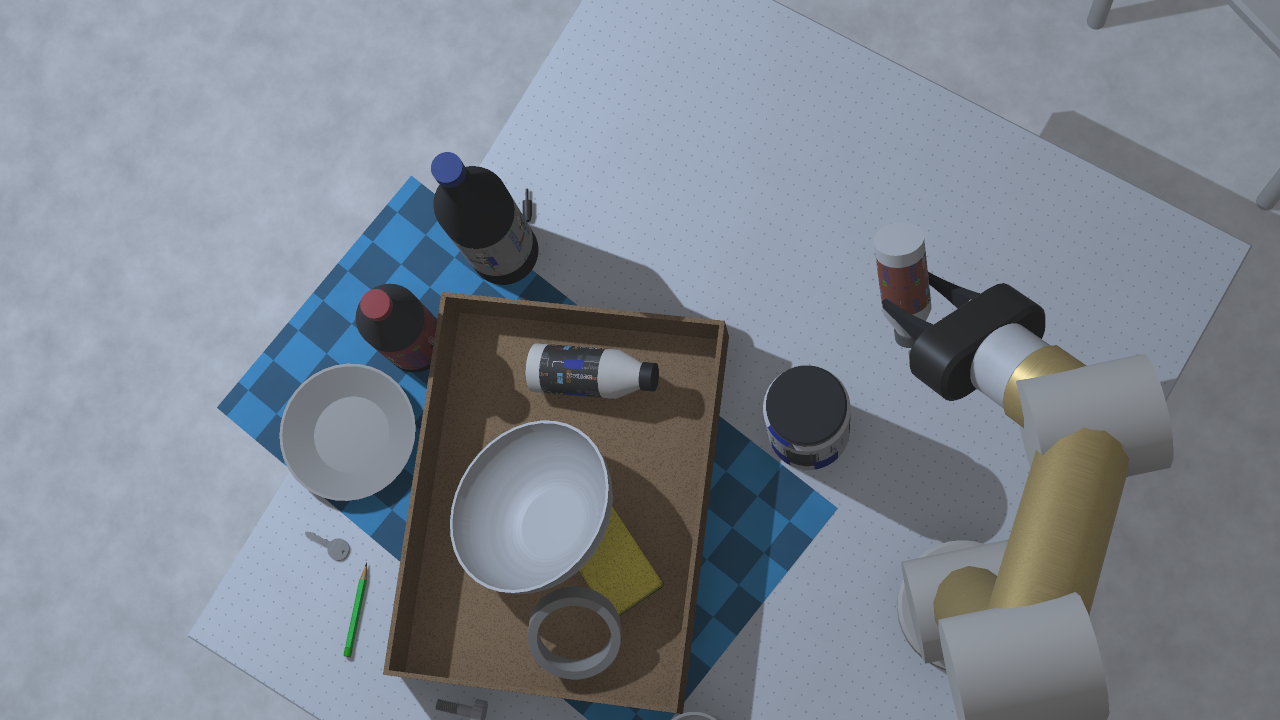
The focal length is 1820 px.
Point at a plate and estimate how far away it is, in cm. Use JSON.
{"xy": [347, 432], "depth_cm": 196.4}
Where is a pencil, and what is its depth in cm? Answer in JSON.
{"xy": [356, 613], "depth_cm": 191.9}
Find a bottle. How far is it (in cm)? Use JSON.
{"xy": [903, 273], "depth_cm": 167.9}
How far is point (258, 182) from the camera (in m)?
2.91
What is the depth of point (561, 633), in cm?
189.7
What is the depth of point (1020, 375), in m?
1.57
